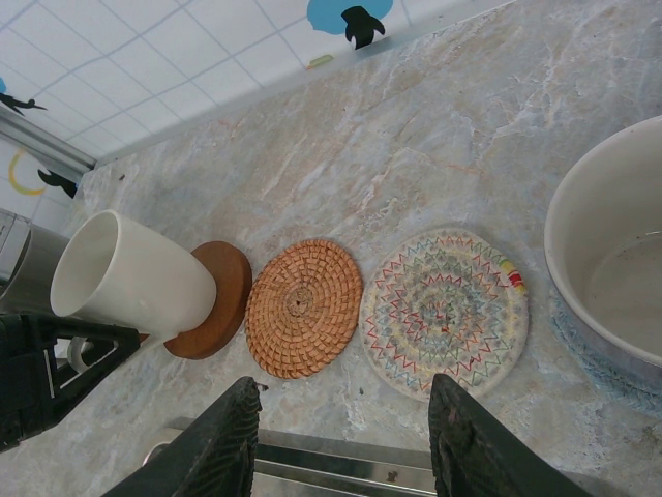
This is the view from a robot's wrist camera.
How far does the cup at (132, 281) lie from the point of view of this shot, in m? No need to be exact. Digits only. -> 0.28
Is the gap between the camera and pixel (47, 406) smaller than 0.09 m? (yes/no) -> no
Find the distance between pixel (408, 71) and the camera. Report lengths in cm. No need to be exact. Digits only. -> 35
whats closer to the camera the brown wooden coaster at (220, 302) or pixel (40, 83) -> brown wooden coaster at (220, 302)
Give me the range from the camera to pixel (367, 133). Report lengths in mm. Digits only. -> 346
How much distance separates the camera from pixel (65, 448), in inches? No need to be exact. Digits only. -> 16
